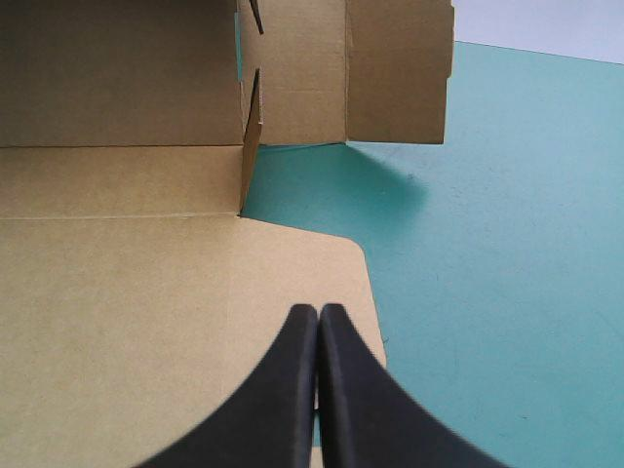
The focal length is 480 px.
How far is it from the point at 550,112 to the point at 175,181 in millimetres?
428

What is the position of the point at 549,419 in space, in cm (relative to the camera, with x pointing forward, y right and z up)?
(28.0, 13.7, -12.0)

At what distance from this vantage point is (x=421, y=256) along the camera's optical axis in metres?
0.371

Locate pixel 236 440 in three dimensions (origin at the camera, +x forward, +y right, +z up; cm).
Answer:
(6.5, -1.0, -3.1)

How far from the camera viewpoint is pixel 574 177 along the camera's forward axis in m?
0.464

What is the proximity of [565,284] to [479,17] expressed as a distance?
0.488 meters

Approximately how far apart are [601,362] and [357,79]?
29.5 cm

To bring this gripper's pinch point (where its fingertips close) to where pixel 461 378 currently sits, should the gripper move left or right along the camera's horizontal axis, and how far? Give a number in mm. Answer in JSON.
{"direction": "right", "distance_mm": 90}

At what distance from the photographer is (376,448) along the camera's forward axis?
0.208 ft

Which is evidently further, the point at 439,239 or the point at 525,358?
the point at 439,239

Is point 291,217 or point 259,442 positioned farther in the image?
point 291,217

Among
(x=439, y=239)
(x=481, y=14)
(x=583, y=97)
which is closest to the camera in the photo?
(x=439, y=239)

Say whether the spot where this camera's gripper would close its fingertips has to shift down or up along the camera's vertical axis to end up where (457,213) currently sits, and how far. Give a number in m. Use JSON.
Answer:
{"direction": "up", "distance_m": 0.031}

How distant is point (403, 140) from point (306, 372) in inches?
14.92

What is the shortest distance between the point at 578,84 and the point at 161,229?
0.550 m

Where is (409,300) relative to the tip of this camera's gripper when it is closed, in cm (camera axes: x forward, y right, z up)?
(21.5, 6.7, -3.1)

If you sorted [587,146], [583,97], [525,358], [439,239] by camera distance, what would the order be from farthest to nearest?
[583,97]
[587,146]
[439,239]
[525,358]

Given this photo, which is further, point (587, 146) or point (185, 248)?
point (587, 146)

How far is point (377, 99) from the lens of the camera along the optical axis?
17.48 inches

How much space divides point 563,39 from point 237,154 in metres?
0.528

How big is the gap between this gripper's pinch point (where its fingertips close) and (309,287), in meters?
0.204

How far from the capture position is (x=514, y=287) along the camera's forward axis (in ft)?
1.162

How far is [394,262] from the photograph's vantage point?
0.364 meters

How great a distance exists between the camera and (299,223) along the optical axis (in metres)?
0.389

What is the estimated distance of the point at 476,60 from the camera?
2.153 ft

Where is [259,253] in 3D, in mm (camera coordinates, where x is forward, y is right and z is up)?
(347, -37, -30)

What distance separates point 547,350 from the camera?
1.037 ft
